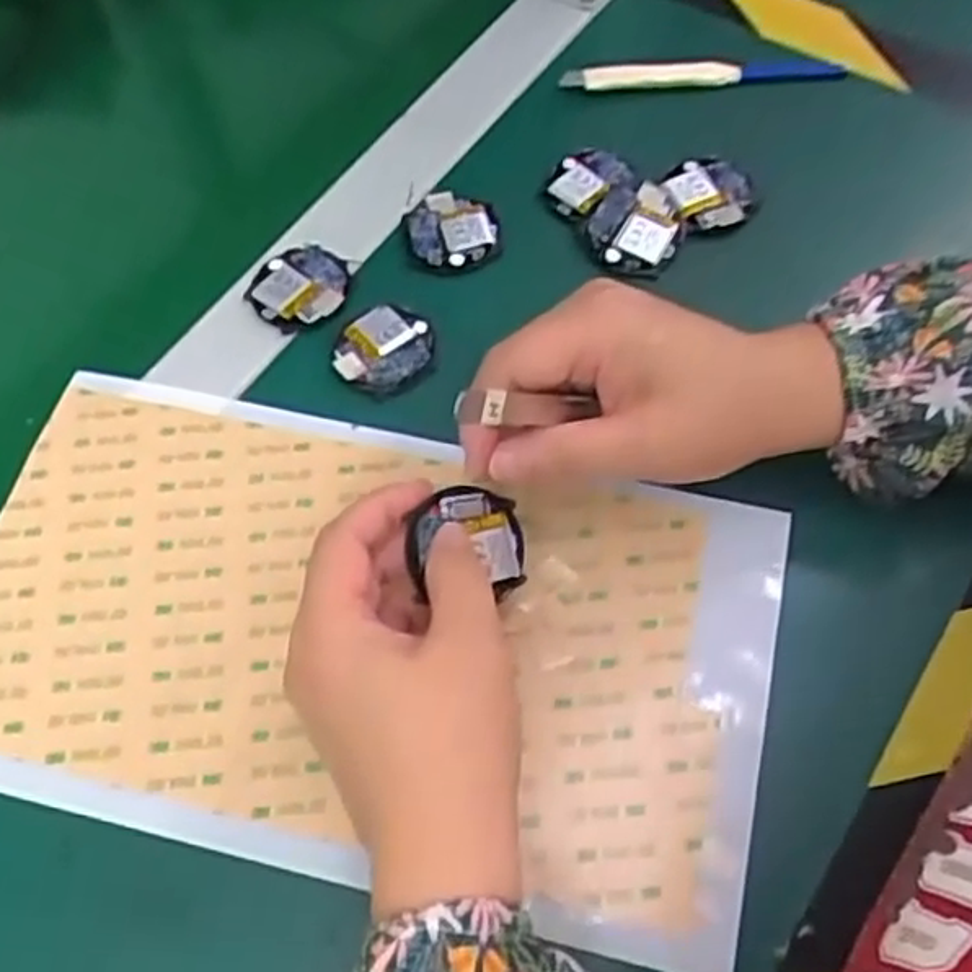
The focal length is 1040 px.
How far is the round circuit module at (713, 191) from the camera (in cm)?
47.3
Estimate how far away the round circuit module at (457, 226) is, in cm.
47.0
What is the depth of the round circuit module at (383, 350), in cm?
43.9
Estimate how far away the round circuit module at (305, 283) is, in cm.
45.8
